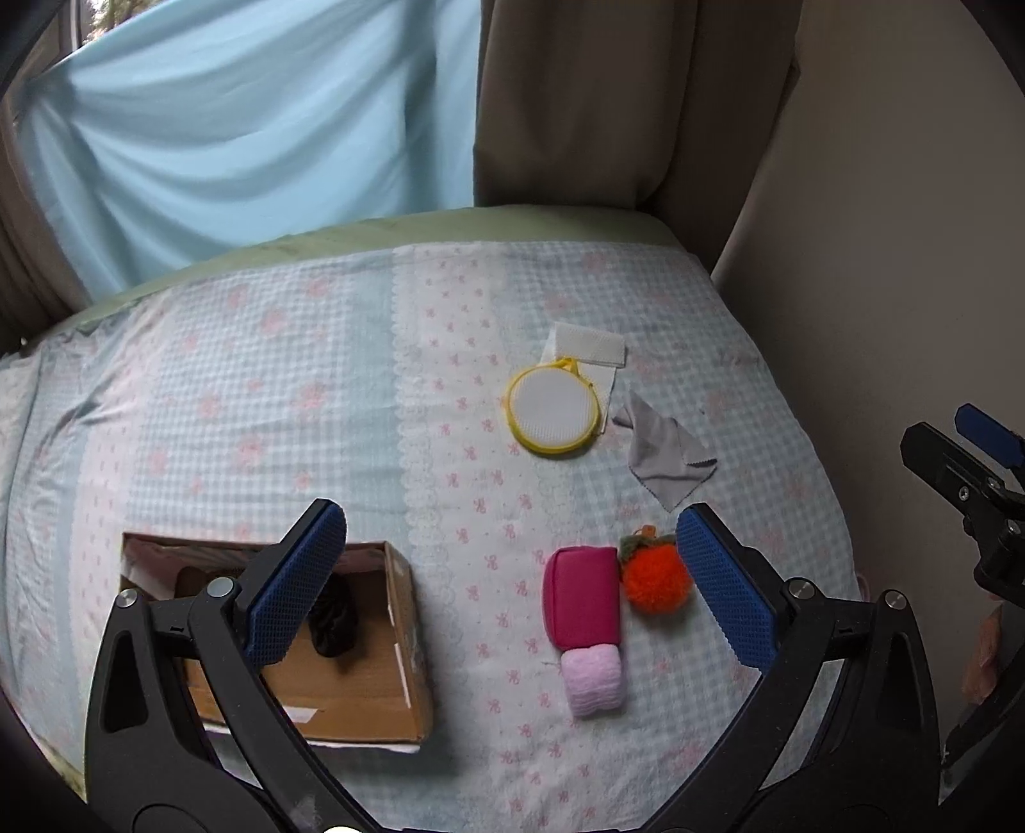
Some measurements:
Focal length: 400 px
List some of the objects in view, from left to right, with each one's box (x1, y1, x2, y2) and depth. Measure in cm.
1. black object: [308, 573, 359, 657], 28.8 cm
2. yellow round mesh pouch: [505, 359, 600, 455], 44.7 cm
3. magenta pouch: [543, 546, 621, 651], 31.6 cm
4. pink fuzzy cloth: [561, 644, 623, 717], 26.6 cm
5. gray cloth: [612, 390, 718, 511], 43.2 cm
6. orange pom-pom: [621, 544, 693, 614], 31.1 cm

